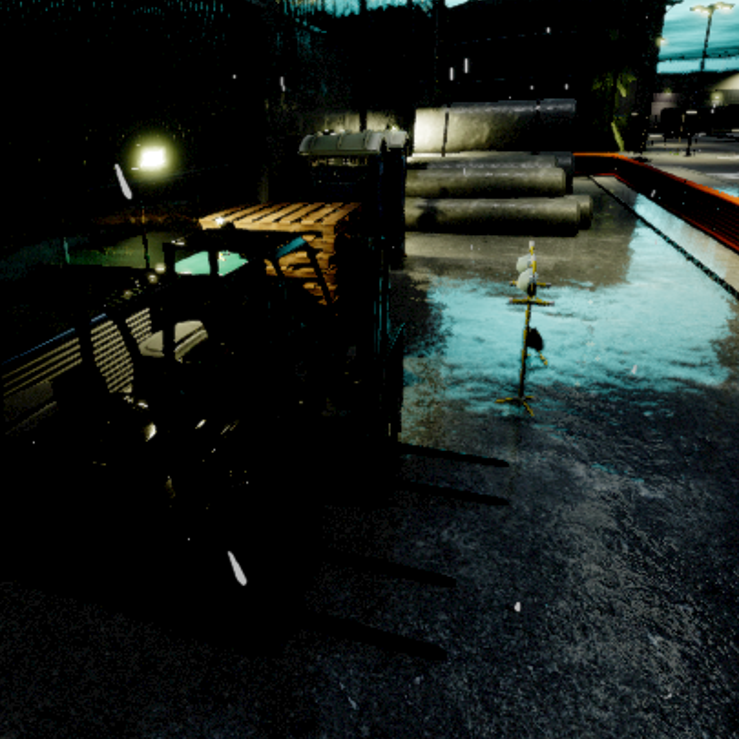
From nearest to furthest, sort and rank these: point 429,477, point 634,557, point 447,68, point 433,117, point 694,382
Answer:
point 634,557, point 429,477, point 694,382, point 433,117, point 447,68

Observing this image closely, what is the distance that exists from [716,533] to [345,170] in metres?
8.20

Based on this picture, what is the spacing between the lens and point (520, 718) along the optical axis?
11.9 feet

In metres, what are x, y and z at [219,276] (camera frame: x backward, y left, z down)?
(-5.92, 1.60, -1.00)

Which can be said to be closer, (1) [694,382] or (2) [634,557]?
(2) [634,557]

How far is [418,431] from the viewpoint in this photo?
651 cm

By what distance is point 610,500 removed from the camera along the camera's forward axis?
552 cm

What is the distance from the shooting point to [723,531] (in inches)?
205

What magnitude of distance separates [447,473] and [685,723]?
253cm

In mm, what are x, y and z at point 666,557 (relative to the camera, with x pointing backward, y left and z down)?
(-4897, -2181, 1364)

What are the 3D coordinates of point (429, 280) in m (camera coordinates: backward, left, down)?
(-12.29, -1.17, -1.94)

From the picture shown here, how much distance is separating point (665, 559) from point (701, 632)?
0.67 meters

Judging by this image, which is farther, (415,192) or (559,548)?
(415,192)

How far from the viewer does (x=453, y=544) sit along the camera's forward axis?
4.90 m

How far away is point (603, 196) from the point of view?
24.4 metres

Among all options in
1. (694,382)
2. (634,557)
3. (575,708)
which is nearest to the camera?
(575,708)

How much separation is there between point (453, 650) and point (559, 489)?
2.12 m

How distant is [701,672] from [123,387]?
610 cm

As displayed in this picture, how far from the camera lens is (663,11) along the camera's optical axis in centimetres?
4742

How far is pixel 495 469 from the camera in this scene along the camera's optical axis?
5.89 metres

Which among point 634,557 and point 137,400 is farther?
point 634,557

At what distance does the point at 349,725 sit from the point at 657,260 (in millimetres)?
13150

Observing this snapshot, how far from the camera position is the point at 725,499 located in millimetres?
5617
